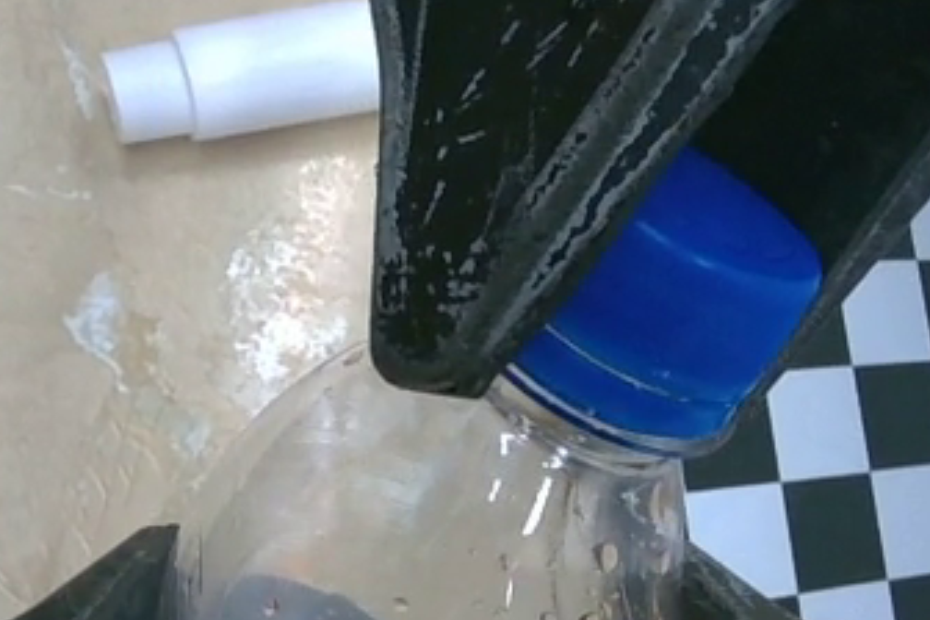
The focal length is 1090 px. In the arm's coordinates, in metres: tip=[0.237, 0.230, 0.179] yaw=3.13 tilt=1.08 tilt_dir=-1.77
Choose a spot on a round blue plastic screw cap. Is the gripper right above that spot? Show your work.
Round blue plastic screw cap: pixel (673, 311)
Spot straight below the gripper: (412, 554)
Offset right in the image ~ 0.000 m
Offset up in the image ~ 0.017 m
Image right, in the arm's axes = (cos(yaw), sin(yaw)) = (cos(3.13), sin(3.13)) = (-1.000, 0.012)
Image up, in the arm's axes = (-sin(yaw), cos(yaw)) = (-0.012, -1.000)
Move = offset right * image right + offset up * image up = 0.000 * (-1.000, 0.012) + 0.017 * (-0.012, -1.000) = (0.000, -0.017) m
Goal = tip + move = (0.237, 0.230) + (0.000, -0.017) = (0.237, 0.213) m
Distance to move = sqrt(0.000**2 + (-0.017)**2) = 0.017 m
Lined up (within 0.02 m)? 0.017 < 0.02, so yes
